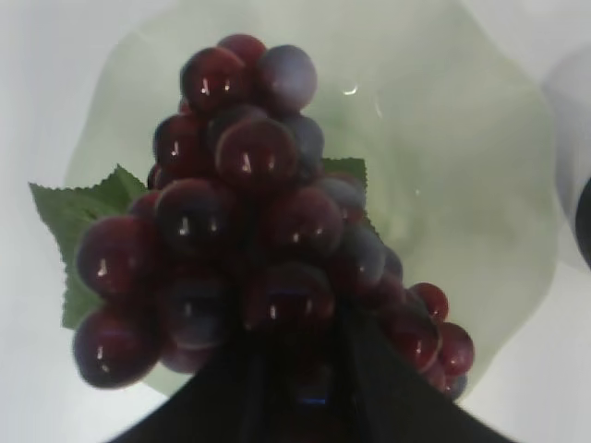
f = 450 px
How far back from point (216, 414) is point (522, 152) along the optical axis, in meters? Roughly is fine. Reply in plain English.
About 0.18 metres further away.
Which is nearest the camera out of point (362, 377) and point (282, 15)? Reply in plain English.
Closer: point (362, 377)
From the viewpoint of this shot, is point (121, 130) under 0.15 metres away? (yes/no)
No
Depth to point (489, 308), please. (in meters) Roughly is fine. Reply in plain English.
Around 0.25 metres.
Is point (315, 45) less than 0.1 metres out from the lens? (yes/no)
No
